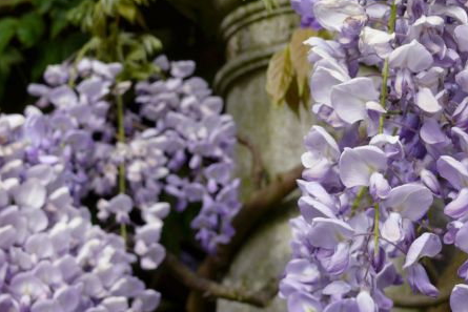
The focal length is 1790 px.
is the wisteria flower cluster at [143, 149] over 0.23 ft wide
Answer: yep
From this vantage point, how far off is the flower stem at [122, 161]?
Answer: about 4.9 ft
